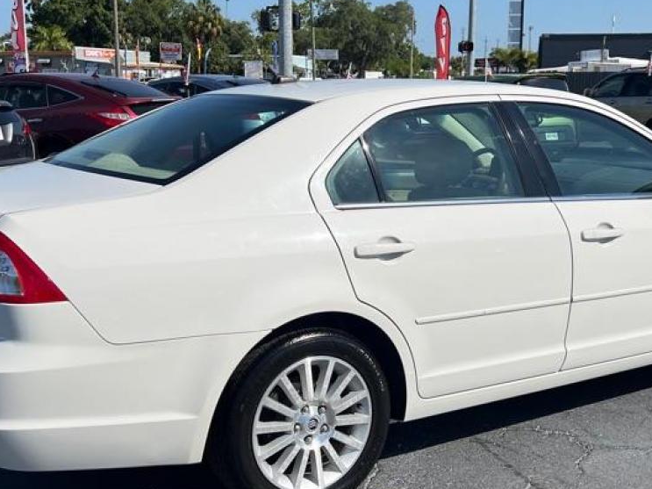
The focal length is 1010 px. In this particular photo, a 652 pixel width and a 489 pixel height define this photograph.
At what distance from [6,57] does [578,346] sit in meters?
78.2

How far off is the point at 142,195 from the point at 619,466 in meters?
2.28

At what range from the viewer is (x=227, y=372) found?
11.4 ft

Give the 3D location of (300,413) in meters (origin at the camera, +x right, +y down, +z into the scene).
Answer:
(-0.09, 0.61, 3.67)

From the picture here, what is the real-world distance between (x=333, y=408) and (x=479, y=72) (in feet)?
170

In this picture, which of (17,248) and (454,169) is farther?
(454,169)

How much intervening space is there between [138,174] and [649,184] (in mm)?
2390

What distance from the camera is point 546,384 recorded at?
4350mm

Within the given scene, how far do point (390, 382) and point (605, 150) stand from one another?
1612 mm

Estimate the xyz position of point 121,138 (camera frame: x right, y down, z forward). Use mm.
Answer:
(-895, -464, 4522)

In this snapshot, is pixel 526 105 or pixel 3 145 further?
pixel 3 145

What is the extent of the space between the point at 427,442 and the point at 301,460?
3.26 feet

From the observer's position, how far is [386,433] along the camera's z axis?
3.94 m

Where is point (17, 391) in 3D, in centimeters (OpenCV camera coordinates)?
(-97, 46, 322)

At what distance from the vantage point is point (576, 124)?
4.66m

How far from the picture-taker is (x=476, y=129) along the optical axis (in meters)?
4.31

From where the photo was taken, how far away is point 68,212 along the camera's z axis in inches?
134

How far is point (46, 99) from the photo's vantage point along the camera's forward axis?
13.8m

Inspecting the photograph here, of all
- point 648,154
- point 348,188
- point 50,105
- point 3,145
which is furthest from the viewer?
point 50,105

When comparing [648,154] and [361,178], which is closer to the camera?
[361,178]

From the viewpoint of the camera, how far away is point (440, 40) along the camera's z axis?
22.3 metres

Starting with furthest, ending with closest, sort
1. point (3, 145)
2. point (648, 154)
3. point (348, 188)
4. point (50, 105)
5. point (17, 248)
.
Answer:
point (50, 105), point (3, 145), point (648, 154), point (348, 188), point (17, 248)

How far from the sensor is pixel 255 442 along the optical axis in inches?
141
